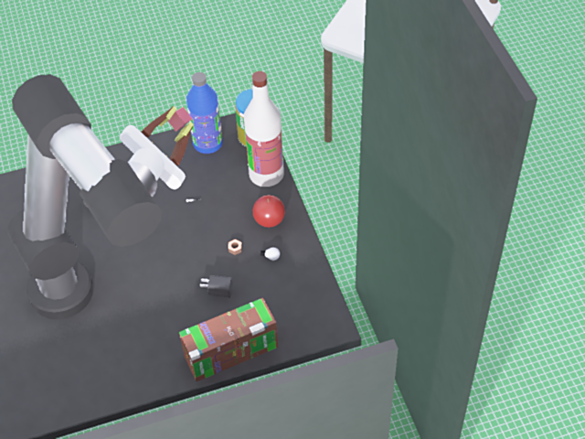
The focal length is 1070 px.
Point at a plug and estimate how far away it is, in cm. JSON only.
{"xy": [218, 285], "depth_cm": 213.1}
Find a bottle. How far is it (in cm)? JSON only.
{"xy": [204, 115], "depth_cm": 228.7}
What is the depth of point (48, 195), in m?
1.90
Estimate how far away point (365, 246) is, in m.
2.97
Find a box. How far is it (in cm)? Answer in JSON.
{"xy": [229, 339], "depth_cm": 199.0}
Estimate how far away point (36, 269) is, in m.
1.99
